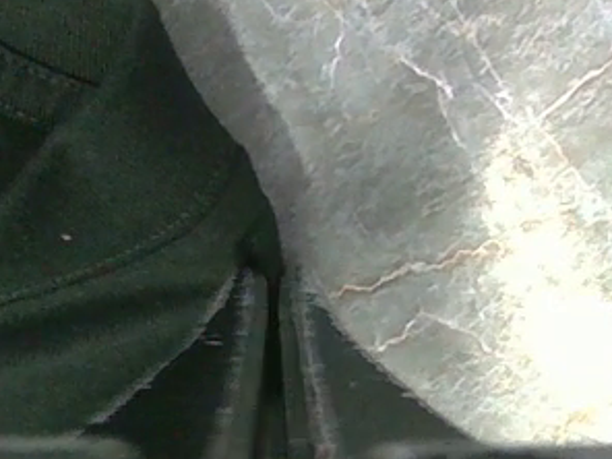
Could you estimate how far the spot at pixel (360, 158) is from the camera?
about 148 millimeters
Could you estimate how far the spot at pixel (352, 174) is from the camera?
about 149 millimeters
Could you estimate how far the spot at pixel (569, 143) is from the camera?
about 145 millimeters
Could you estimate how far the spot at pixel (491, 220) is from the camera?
about 149 millimeters
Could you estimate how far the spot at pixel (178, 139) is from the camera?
about 147 millimeters
